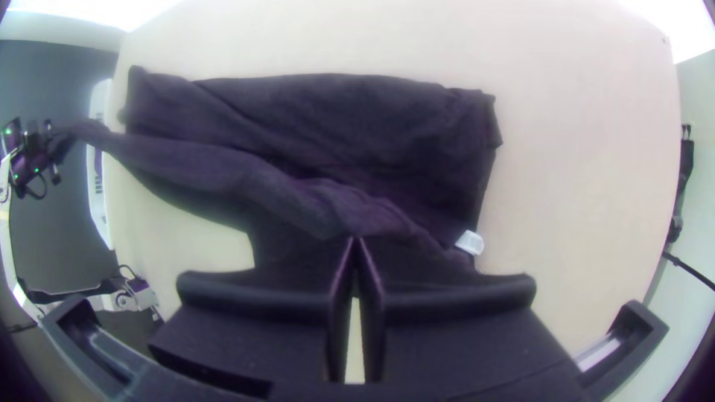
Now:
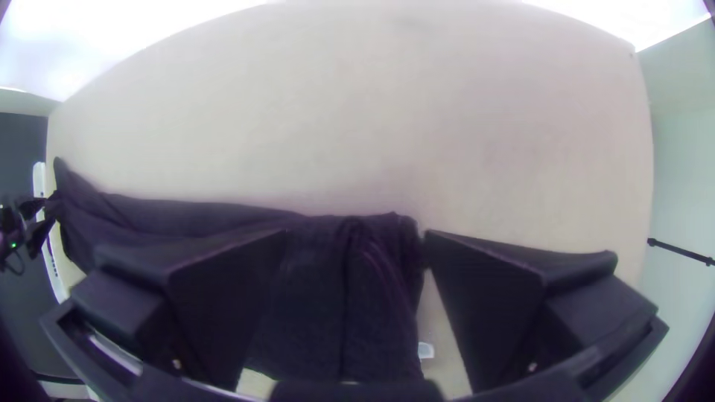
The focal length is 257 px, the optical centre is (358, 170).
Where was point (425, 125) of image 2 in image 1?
[502, 42]
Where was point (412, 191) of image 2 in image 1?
[492, 85]
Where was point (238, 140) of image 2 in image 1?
[358, 32]
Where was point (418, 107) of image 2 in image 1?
[498, 30]
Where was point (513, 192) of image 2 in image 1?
[564, 106]
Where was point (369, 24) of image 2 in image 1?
out of view
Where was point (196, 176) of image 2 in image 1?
[312, 58]
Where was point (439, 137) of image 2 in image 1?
[512, 52]
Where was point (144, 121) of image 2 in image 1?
[260, 19]
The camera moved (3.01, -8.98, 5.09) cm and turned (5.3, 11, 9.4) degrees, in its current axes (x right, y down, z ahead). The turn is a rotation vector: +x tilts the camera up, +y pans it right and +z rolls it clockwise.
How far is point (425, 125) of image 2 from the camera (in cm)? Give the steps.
Match in image 1: (502, 42)
Lens distortion: too large to triangulate
Depth by eye ~ 17.7 cm
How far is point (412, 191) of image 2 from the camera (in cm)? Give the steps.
Match in image 1: (492, 85)
Lens distortion: too large to triangulate
Depth by eye ~ 17.9 cm
